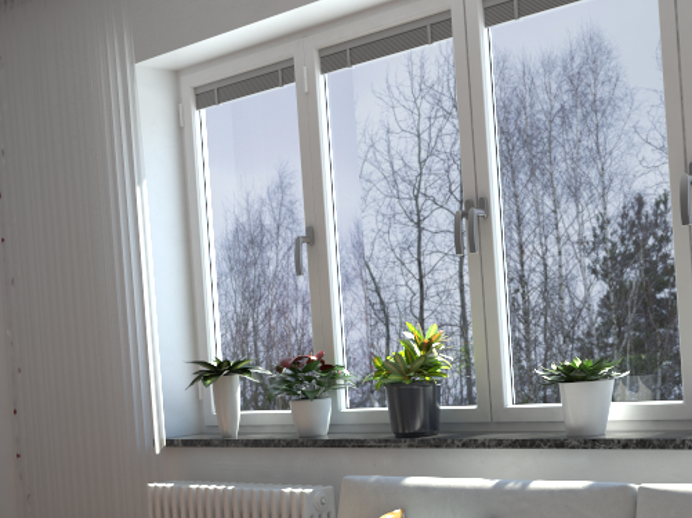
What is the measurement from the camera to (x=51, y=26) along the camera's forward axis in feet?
17.4

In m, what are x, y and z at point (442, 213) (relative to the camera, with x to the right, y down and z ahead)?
(0.33, -0.16, 4.25)

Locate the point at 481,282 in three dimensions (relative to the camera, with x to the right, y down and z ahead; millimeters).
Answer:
(451, 79, 4087)

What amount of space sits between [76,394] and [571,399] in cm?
241

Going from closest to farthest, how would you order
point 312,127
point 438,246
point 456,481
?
point 456,481 < point 438,246 < point 312,127

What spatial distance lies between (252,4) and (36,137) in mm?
1336

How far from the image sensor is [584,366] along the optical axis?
360 cm

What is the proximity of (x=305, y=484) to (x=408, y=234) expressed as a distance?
963 mm

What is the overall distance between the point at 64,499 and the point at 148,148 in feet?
5.08

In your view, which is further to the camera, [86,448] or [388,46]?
[86,448]

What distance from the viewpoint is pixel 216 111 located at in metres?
5.07

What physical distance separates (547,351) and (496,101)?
2.77 feet

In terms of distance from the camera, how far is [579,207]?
153 inches

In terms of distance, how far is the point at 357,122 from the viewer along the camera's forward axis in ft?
14.9

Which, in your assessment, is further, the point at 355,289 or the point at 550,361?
the point at 355,289

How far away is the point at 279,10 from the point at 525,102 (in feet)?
3.26

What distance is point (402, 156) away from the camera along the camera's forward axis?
438 centimetres

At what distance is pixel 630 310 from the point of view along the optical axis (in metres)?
3.74

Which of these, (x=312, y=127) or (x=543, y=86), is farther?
(x=312, y=127)

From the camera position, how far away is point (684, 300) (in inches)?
141

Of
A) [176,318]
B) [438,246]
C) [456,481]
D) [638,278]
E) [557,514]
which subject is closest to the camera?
[557,514]

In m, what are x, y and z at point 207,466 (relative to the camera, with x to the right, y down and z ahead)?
(-0.54, 0.80, 4.71)

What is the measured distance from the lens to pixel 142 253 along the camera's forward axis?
484 cm
